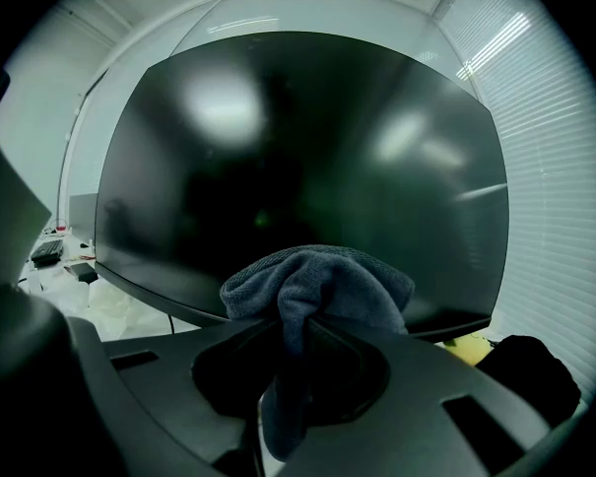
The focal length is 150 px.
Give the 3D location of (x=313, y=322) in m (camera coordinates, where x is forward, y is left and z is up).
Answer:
(0.084, -0.010, -0.051)

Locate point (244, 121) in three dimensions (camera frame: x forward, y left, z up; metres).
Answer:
(0.109, 0.047, 0.106)

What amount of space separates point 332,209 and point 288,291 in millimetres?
70

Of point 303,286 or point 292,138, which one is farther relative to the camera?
point 292,138

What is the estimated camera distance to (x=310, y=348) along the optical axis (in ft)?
0.278

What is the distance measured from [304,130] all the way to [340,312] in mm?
145

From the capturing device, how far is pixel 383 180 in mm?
115

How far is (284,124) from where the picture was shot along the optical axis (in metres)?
0.110

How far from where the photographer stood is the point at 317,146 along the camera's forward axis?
4.39 inches

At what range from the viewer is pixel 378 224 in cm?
11.7

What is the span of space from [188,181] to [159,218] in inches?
1.94

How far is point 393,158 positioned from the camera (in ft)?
0.373

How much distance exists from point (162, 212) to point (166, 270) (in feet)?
0.189

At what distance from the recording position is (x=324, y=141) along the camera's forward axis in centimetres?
11.1

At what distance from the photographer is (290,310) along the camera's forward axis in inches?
3.48

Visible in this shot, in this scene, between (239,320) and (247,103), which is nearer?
(239,320)

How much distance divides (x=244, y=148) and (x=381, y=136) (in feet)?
0.408

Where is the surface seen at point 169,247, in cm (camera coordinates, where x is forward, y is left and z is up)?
(11.5, 12.2, -0.9)

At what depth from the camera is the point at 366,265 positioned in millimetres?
93

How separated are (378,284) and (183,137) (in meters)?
0.212
